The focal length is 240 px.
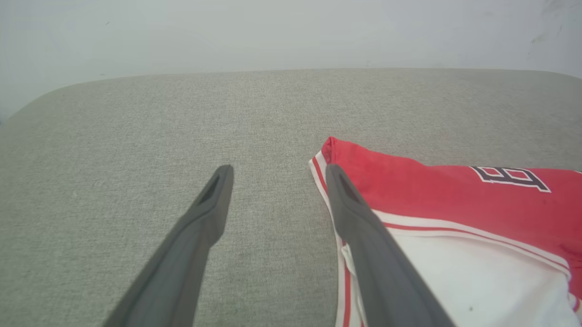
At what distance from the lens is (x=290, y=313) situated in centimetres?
14.8

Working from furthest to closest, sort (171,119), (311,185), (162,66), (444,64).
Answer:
(444,64)
(162,66)
(171,119)
(311,185)

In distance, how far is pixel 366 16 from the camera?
0.500 metres

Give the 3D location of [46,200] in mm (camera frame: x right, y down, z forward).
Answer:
(-216, 33, 195)

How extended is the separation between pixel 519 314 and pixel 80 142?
0.423 meters

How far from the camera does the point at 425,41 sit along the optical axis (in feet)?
1.818

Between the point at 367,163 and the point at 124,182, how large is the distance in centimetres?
22.9

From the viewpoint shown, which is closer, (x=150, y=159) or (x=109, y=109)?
(x=150, y=159)

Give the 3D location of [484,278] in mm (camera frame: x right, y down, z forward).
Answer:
(152, 90, 180)

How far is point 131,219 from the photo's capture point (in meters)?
0.184

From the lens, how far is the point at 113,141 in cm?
24.8

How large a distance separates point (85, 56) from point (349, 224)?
66.8cm

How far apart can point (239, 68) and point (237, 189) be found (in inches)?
16.72

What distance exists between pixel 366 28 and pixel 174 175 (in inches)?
20.51

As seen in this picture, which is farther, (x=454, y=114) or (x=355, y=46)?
(x=355, y=46)

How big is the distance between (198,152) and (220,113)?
0.071 m

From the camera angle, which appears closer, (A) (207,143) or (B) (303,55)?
(A) (207,143)

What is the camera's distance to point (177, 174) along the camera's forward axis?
0.216 meters

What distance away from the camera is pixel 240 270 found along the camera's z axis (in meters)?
0.163

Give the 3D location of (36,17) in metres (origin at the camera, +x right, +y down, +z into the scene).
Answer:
(-0.510, -0.292, 0.414)

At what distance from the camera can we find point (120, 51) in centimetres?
48.4

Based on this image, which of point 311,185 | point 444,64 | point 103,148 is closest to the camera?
point 311,185

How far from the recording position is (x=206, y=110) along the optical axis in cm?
29.2
